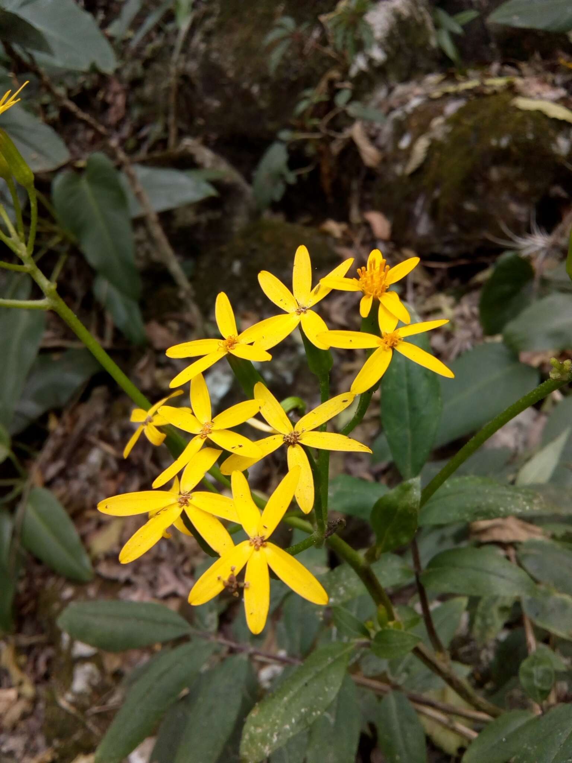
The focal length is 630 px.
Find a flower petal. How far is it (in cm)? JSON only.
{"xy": [256, 592], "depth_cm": 14.3}
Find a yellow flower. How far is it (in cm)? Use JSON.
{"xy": [259, 556], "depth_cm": 14.7}
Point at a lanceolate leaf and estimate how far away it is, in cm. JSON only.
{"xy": [121, 623], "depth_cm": 26.0}
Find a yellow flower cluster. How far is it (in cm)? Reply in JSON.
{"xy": [277, 430], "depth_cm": 16.0}
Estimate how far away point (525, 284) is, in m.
0.38
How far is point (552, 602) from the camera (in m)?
0.23
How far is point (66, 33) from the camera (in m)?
0.35
